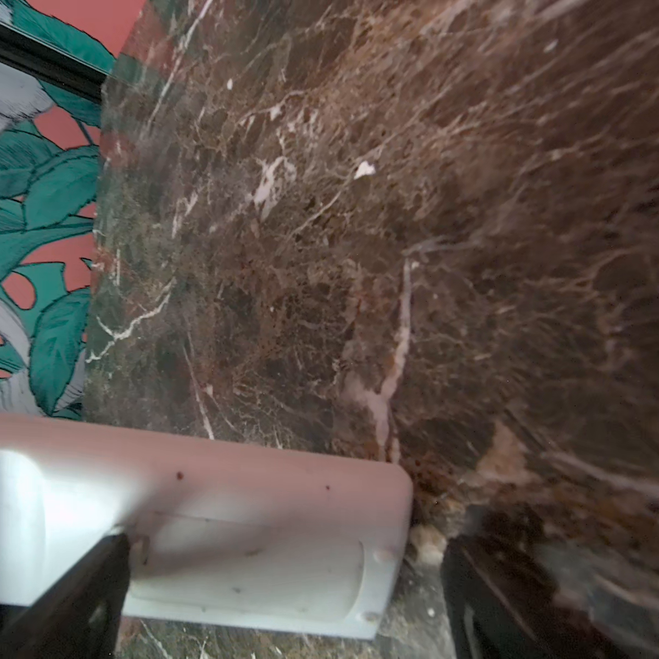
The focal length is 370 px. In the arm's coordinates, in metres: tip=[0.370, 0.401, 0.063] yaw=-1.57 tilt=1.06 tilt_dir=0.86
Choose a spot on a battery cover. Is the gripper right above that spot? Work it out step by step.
Battery cover: at (251, 564)
Where the gripper would land: (294, 548)
Gap right in the picture ≈ -0.009 m
Gap up in the picture ≈ -0.005 m
Picture right, in the arm's axes = (cos(yaw), sin(yaw)) = (cos(-1.57), sin(-1.57)) = (0.001, -1.000)
Picture up, in the arm's axes = (-sin(yaw), cos(yaw)) = (1.000, 0.001)
Move = gap right × picture right + gap up × picture up = -0.009 × (0.001, -1.000) + (-0.005) × (1.000, 0.001) = (-0.005, 0.009) m
Target = tip + move = (0.370, 0.401) + (-0.005, 0.009) = (0.365, 0.410) m
Distance to move = √((-0.005)² + 0.009²) = 0.010 m
Lined up (within 0.02 m)? 0.010 < 0.02, so yes
